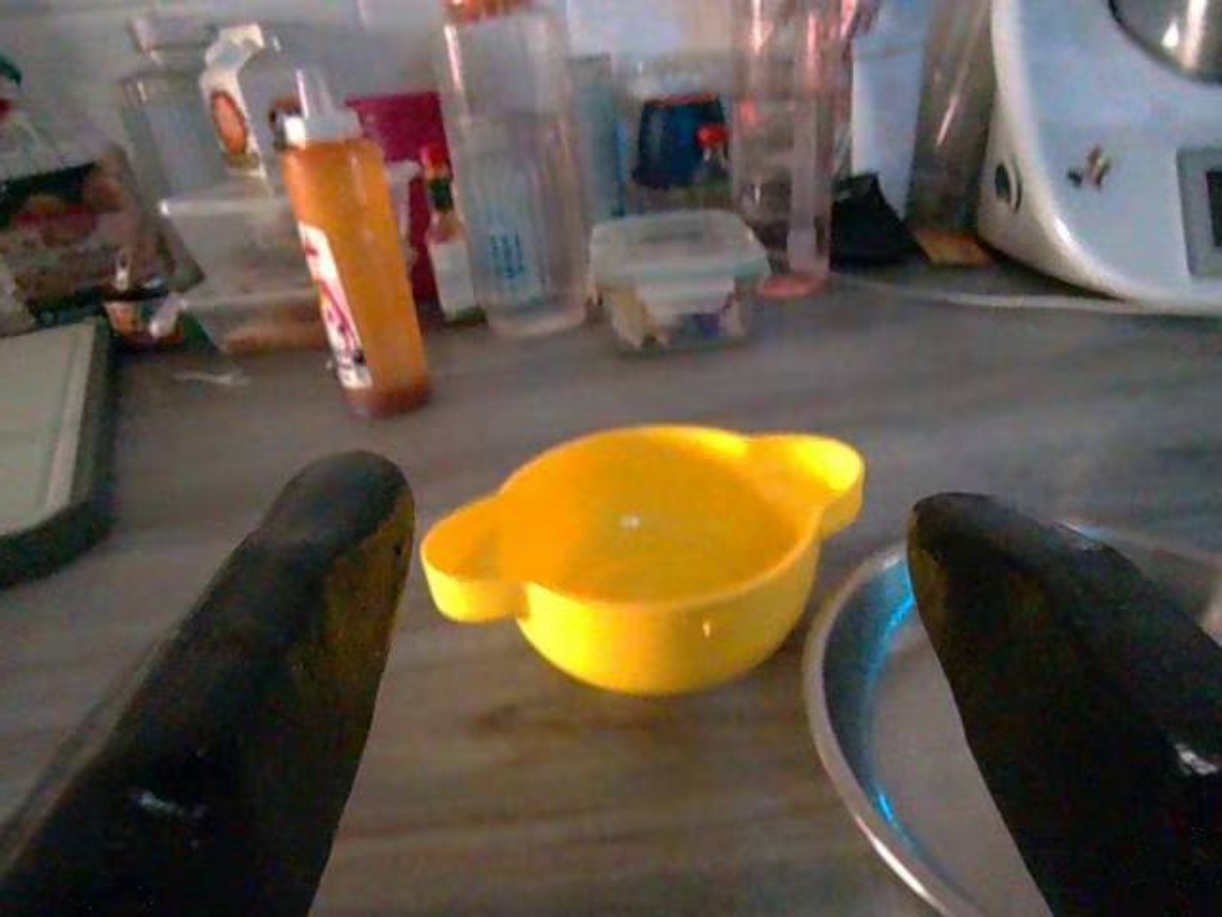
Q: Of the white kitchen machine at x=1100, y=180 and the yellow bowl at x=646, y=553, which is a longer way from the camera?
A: the white kitchen machine
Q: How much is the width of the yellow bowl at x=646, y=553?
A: I'd put it at 11.1cm.
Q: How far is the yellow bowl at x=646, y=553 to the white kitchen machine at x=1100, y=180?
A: Around 39.4cm, point to point.
